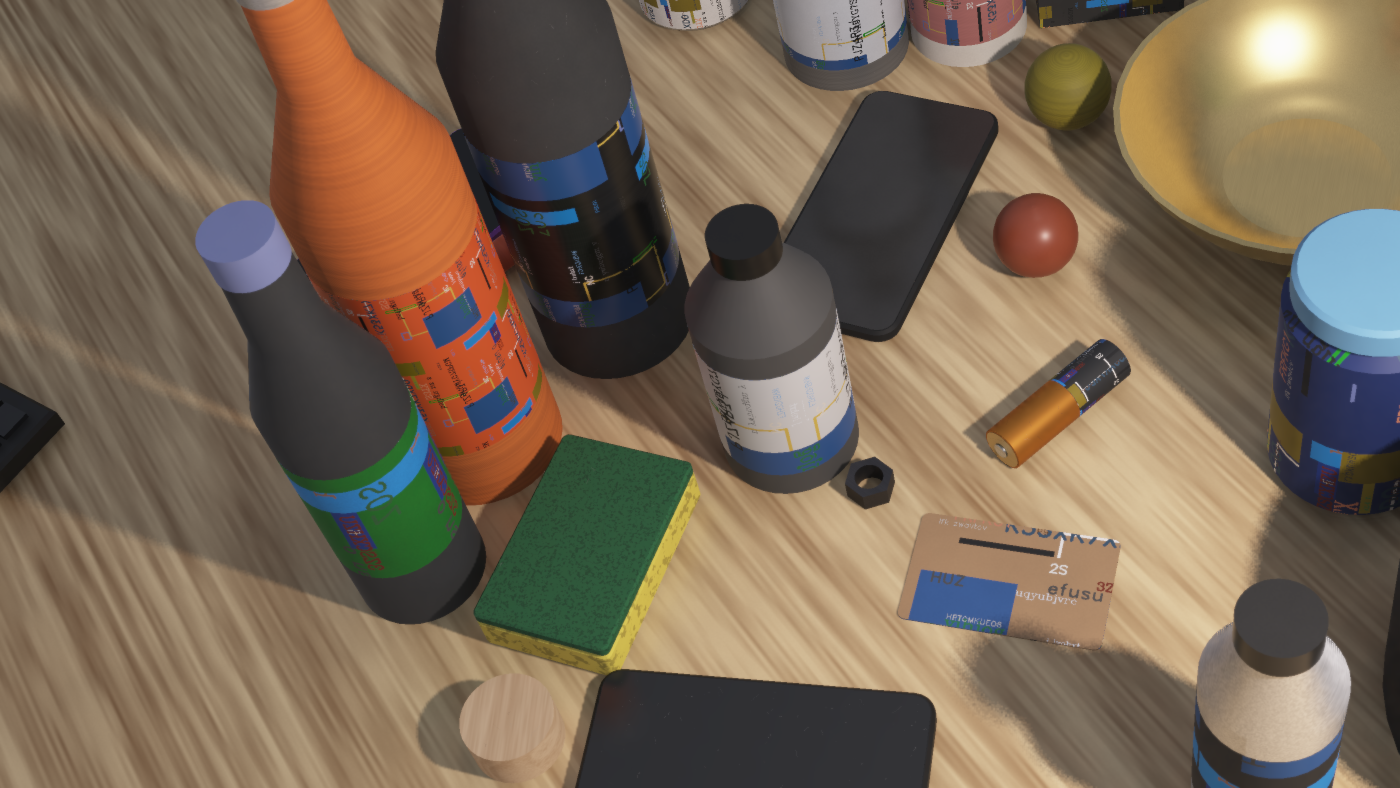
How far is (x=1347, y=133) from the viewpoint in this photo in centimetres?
91.5

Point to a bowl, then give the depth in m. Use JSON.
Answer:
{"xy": [1265, 117], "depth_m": 0.929}

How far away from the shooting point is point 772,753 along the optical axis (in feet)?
2.516

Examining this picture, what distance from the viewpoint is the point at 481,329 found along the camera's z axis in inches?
31.47

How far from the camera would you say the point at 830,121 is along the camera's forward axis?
0.988m

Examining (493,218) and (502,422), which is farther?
(493,218)

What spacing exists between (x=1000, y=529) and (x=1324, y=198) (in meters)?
0.235

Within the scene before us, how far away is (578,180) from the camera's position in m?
0.804

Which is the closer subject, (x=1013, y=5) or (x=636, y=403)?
(x=636, y=403)

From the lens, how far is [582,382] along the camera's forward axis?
91.2 centimetres

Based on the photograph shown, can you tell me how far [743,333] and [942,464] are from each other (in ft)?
0.428

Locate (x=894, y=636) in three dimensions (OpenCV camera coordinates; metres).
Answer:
(0.082, 0.102, 0.798)

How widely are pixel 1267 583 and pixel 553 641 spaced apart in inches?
12.07

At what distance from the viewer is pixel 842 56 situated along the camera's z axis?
3.216ft

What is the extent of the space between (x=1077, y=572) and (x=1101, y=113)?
259mm

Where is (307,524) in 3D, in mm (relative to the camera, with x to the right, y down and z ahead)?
(-185, 61, 890)

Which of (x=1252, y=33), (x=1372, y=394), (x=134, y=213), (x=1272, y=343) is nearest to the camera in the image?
(x=1372, y=394)

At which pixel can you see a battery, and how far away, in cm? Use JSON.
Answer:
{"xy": [1058, 403], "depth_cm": 83.1}

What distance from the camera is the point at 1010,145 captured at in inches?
37.59
